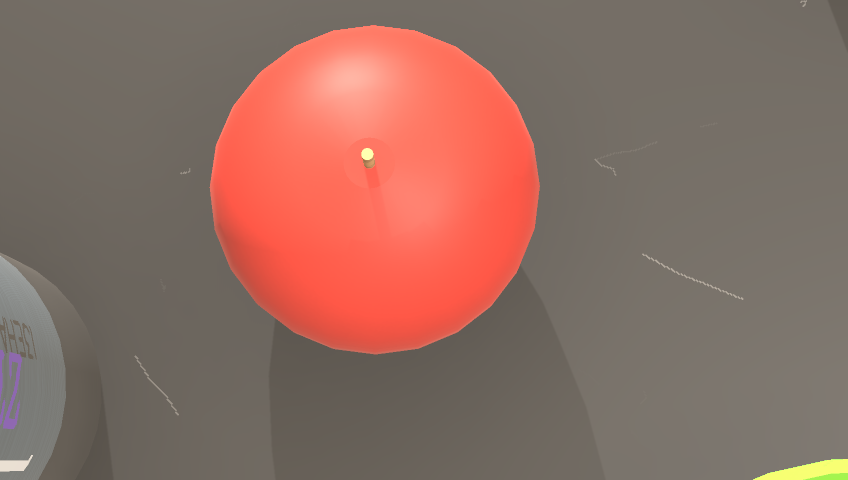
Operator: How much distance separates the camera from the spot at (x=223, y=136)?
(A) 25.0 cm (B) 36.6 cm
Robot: B
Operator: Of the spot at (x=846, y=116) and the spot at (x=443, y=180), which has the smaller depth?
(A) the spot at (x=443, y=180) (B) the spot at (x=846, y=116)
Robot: A
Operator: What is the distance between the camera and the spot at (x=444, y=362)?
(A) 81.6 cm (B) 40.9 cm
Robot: B
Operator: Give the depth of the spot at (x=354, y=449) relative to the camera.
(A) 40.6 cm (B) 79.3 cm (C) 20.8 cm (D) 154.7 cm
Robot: A
